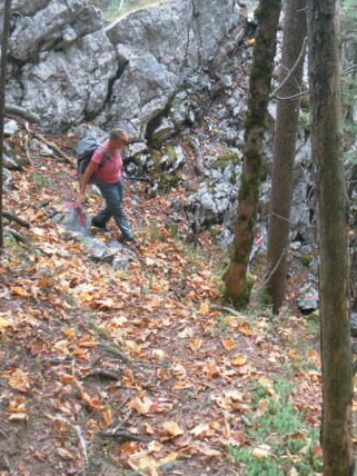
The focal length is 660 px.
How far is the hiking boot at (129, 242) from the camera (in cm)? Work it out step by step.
Edge pixels: (120, 236), (139, 246)
Actual span ~ 28.3 cm
Span in the image = sqrt((139 - 120)**2 + (246 - 236)**2) = 21 px
Distance from the camera = focal length * actual span / span in the image = 660 * 28.3 / 21 = 889.4 cm
